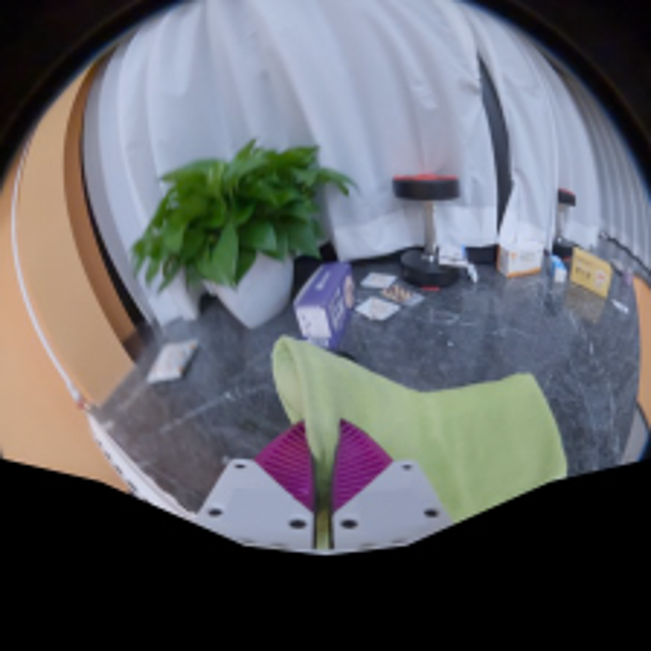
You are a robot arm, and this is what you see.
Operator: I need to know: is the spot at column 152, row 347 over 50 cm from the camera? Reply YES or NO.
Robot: YES
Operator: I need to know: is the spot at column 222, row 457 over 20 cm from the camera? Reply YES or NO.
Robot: YES
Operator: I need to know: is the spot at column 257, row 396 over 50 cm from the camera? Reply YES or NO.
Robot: NO
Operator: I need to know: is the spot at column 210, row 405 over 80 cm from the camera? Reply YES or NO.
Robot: NO
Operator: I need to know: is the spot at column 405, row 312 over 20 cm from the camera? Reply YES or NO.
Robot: YES
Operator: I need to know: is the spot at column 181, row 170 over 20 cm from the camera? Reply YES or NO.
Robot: YES
